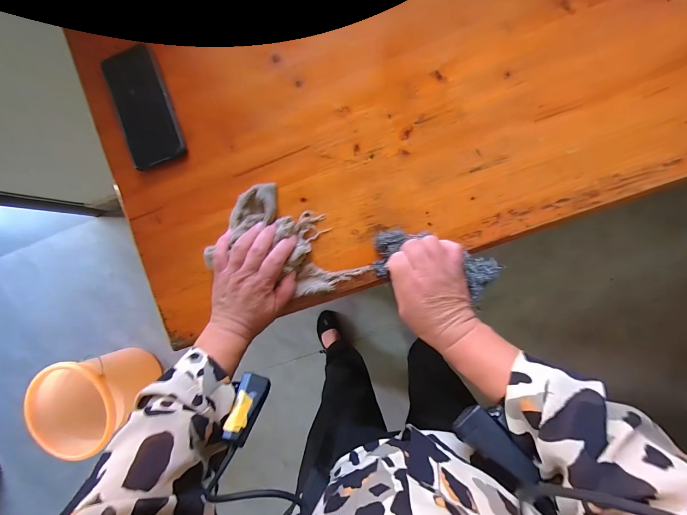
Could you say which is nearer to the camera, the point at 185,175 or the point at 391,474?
the point at 391,474

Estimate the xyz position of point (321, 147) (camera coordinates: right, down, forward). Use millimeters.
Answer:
(-29, -146, 405)

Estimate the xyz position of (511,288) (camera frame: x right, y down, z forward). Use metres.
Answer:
(0.560, 0.105, 1.020)

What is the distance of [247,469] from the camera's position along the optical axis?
3.175 ft

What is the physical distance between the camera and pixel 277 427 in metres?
1.040

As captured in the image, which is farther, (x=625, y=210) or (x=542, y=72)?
(x=625, y=210)

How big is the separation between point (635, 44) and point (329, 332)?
982 millimetres

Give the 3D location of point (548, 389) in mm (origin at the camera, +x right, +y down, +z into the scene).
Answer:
(174, 112, 259)

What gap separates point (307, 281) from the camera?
0.406 m

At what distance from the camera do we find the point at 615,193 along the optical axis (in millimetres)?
370

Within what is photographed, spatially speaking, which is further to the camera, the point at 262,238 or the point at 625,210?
the point at 625,210

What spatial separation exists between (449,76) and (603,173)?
222 millimetres

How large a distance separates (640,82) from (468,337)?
0.365 meters

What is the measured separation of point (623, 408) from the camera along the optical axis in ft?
0.795

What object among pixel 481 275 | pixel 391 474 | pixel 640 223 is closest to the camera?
pixel 391 474

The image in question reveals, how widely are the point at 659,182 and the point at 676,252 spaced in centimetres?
86.2

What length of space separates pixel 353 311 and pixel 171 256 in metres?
0.727

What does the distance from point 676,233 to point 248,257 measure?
127.2cm

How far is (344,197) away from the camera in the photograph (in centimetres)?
40.3

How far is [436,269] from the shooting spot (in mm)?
331

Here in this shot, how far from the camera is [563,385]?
259 millimetres

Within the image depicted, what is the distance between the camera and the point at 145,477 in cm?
23.7

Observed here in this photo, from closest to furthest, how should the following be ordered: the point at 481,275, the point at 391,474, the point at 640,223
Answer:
the point at 391,474 < the point at 481,275 < the point at 640,223
